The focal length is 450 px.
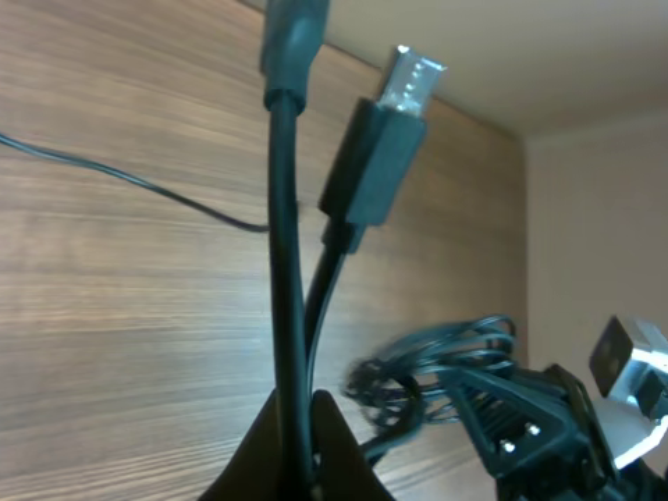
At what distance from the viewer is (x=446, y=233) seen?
801 mm

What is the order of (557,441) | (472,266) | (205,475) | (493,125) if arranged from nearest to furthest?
(557,441) → (205,475) → (472,266) → (493,125)

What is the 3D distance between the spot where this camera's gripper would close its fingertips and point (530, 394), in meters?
0.24

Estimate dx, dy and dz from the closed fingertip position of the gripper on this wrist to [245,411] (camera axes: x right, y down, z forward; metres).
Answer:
(-0.095, 0.151, 0.417)

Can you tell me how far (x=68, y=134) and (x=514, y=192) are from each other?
84.9 centimetres

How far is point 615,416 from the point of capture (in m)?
0.28

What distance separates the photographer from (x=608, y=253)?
920 millimetres

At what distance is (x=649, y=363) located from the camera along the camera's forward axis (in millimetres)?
264

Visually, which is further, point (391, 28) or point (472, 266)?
point (472, 266)

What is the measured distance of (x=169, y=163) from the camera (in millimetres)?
465

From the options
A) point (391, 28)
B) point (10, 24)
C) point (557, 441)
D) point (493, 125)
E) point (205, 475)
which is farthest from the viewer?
point (493, 125)

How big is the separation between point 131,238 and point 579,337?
0.88m

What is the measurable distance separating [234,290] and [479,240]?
534 mm

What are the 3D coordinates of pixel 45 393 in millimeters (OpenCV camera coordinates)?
(-253, 125, 377)

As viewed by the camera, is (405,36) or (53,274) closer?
(53,274)

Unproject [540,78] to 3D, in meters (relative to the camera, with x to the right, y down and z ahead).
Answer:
(0.343, -0.287, 0.772)

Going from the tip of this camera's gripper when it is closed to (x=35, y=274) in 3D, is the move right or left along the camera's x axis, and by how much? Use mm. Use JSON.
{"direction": "left", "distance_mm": 254}

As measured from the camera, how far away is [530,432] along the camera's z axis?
288 mm

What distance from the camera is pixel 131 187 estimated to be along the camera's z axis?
43.6cm

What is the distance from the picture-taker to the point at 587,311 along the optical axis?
0.93m

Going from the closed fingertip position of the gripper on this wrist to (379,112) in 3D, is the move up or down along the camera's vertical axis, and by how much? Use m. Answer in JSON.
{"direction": "up", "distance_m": 0.061}

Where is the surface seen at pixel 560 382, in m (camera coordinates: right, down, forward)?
(0.150, 0.088, 0.310)

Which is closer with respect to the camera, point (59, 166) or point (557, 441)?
point (557, 441)

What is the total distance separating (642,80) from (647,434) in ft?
2.38

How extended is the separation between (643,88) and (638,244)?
283 millimetres

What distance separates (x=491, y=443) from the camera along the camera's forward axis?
0.30m

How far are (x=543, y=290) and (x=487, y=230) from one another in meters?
0.22
